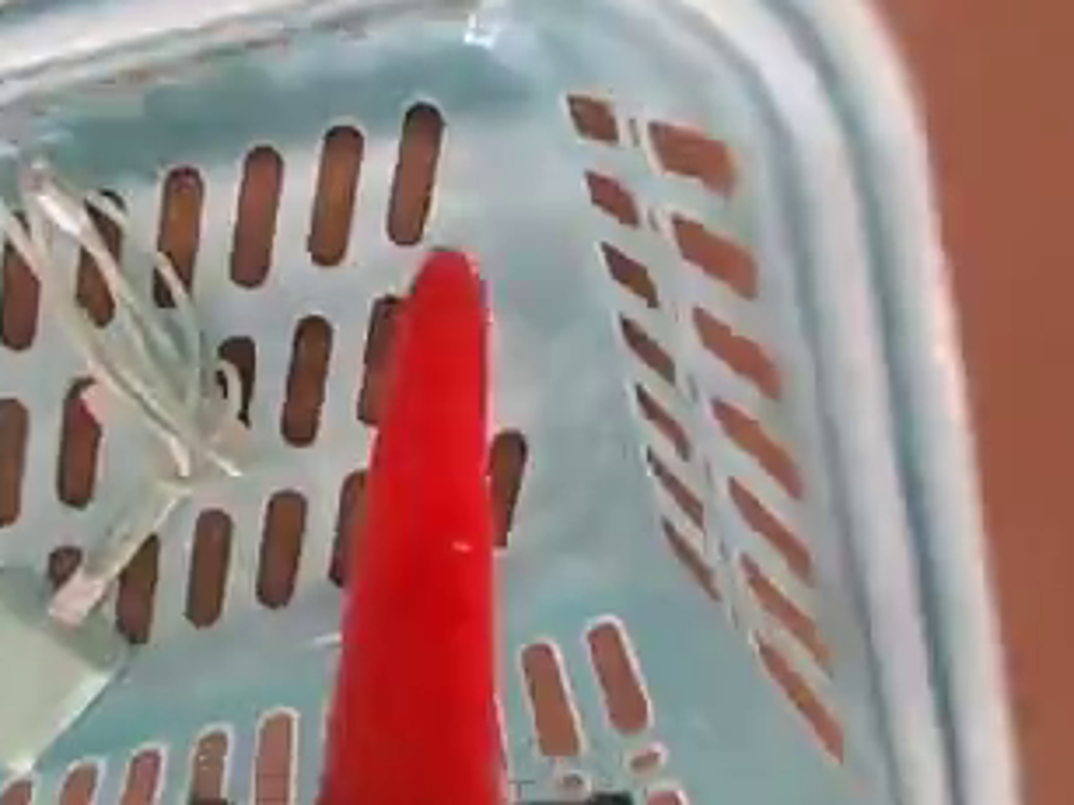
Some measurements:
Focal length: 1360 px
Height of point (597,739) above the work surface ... 5 centimetres
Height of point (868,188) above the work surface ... 18 centimetres
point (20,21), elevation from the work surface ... 17 centimetres
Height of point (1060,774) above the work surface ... 0 centimetres
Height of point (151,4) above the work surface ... 18 centimetres
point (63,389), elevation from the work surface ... 0 centimetres
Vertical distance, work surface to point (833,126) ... 18 centimetres
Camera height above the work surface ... 36 centimetres
